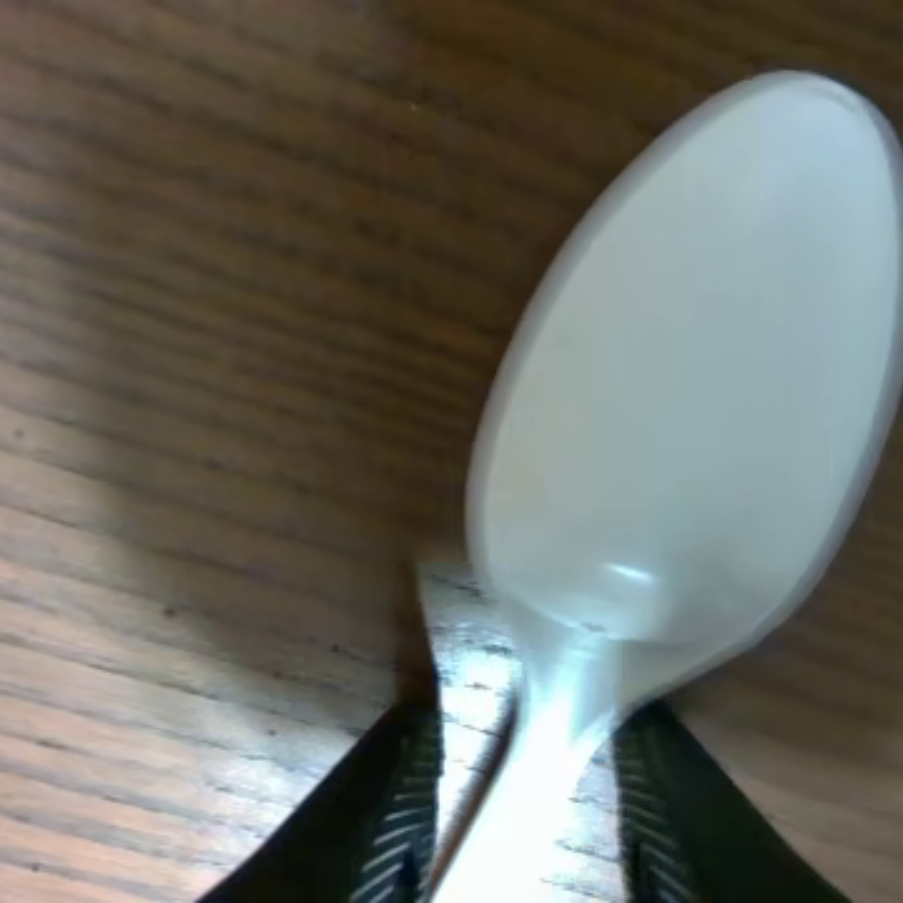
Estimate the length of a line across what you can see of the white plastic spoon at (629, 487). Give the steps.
Real span: about 4.1 cm
Edge pixels: (482, 422), (819, 572)
Span in pixels = sqrt((819 - 482)^2 + (572 - 422)^2) = 369 px
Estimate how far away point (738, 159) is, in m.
0.073
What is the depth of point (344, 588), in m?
0.090
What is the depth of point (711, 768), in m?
0.074
